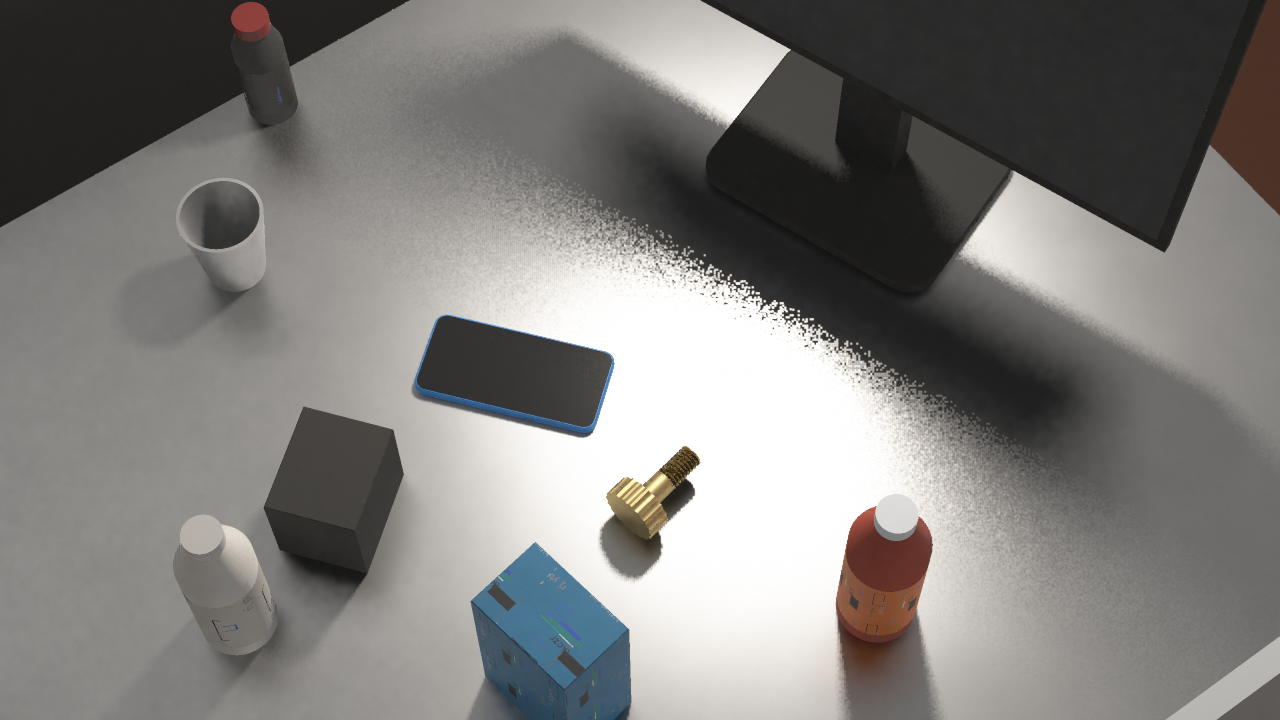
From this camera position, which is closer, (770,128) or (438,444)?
(438,444)

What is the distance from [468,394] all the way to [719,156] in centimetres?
30.1

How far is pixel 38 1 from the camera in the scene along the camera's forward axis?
1.94 m

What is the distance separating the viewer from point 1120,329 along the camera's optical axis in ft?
5.95

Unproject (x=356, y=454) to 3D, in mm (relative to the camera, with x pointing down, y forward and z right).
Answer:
(71, 1675, -212)

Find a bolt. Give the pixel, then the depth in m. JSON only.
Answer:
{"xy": [649, 495], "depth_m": 1.698}

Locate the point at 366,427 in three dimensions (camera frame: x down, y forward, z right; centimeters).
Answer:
(5.1, 168.6, -20.6)

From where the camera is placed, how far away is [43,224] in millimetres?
1866

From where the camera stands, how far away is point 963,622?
169.7 cm

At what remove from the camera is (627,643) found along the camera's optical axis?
1.55 m

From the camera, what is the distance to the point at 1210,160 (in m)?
1.89

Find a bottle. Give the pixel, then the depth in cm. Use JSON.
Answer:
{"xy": [262, 65], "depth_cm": 183.5}

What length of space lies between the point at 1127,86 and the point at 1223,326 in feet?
1.03

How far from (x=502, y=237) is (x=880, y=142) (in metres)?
0.32

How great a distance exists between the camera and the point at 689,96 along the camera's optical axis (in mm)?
1922

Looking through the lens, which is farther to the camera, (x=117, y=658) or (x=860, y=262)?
(x=860, y=262)

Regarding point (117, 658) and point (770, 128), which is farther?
point (770, 128)

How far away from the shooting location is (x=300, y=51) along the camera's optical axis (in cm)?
222.6

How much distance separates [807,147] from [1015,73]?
0.28 meters
